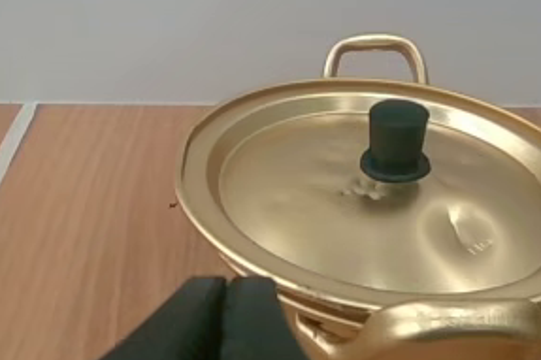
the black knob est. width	2.0cm
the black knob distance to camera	28.2cm
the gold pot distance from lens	26.0cm
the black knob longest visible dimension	3.2cm
